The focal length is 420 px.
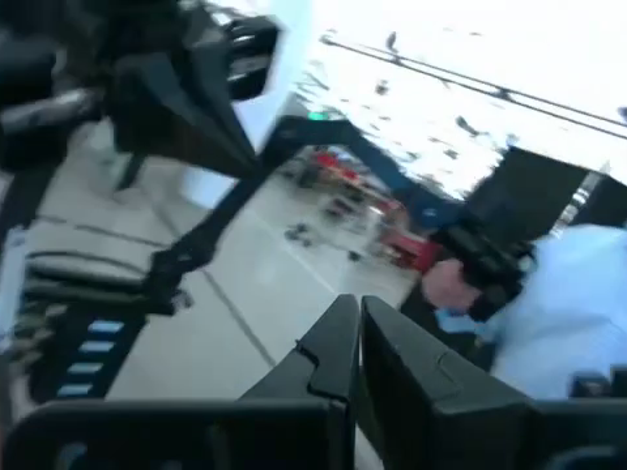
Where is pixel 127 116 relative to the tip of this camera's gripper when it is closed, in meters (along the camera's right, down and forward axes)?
(-0.124, -0.091, 0.147)

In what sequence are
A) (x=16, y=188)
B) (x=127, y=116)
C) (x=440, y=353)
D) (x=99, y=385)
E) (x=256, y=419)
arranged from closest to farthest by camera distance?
(x=256, y=419) → (x=440, y=353) → (x=127, y=116) → (x=16, y=188) → (x=99, y=385)

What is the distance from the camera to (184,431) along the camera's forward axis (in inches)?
1.37

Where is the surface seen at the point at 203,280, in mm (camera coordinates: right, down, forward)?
(-795, 326, 3066)

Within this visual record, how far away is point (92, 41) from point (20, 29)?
62mm

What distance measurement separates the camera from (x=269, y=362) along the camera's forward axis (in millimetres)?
2527

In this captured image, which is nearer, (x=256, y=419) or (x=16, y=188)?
(x=256, y=419)

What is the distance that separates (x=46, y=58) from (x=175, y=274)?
47.0 centimetres

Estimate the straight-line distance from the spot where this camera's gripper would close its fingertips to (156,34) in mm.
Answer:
244

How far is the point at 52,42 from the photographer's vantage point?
0.29 metres

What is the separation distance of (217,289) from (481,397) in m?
3.08

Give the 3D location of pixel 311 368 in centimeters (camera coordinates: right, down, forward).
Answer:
(0.0, 2.1, 6.6)

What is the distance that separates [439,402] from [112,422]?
1.59 inches

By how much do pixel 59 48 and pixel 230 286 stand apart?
2921 mm

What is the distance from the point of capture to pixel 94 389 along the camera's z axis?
71.4cm

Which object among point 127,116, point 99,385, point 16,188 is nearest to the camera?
point 127,116

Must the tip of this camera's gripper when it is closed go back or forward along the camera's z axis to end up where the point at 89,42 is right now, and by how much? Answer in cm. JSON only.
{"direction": "forward", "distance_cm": 16.0}

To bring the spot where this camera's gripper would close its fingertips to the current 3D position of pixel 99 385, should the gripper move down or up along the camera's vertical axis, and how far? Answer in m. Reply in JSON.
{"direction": "down", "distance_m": 0.236}

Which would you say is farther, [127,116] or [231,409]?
[127,116]

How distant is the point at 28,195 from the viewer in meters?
0.51

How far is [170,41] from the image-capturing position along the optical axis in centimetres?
26.8

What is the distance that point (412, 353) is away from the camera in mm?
72

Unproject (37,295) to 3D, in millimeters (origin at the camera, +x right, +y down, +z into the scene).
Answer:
(-428, 94, 657)

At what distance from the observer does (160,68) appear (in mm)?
254

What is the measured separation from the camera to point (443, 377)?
0.06m

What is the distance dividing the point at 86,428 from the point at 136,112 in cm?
25.4
